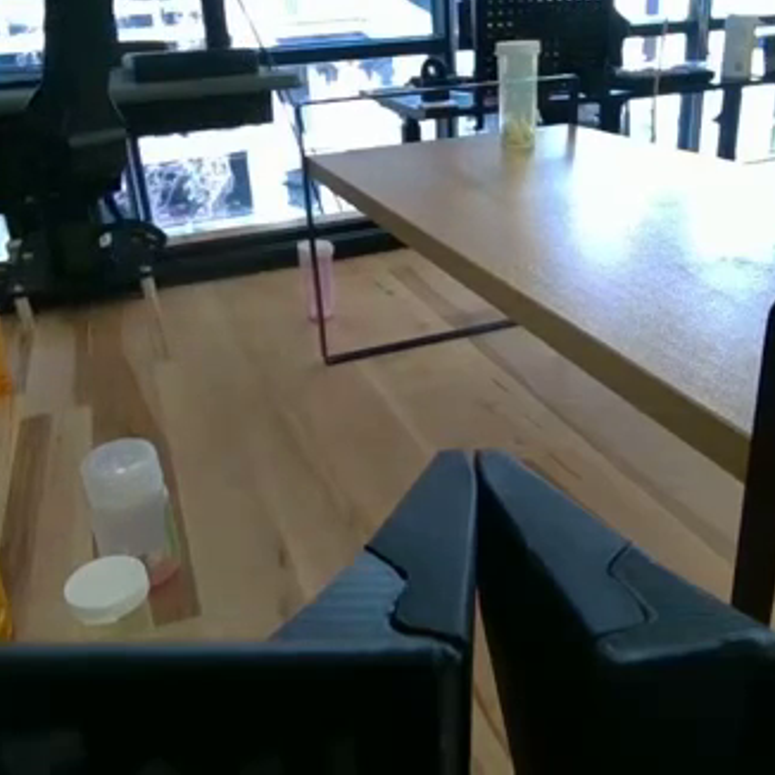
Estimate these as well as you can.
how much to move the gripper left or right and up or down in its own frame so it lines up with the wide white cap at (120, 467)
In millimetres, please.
left by 133 mm, down by 105 mm
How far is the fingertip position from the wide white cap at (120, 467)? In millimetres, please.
approx. 255 mm
